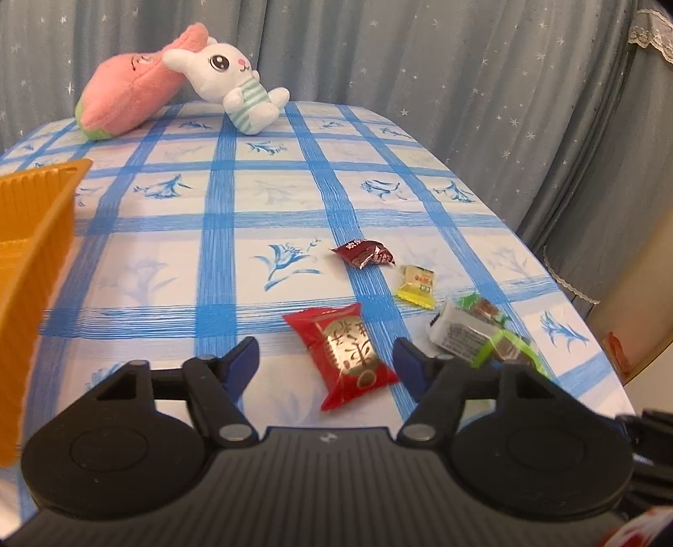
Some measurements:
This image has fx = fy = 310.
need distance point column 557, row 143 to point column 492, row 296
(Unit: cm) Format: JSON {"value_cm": 94.1}
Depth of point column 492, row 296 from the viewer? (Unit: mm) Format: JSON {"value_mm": 257}
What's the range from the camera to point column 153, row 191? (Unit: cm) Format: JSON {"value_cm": 28.6}
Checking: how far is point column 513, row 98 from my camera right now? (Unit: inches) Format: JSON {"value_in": 30.1}
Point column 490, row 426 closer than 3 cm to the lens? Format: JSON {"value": false}
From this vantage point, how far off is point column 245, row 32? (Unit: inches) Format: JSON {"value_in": 19.7}
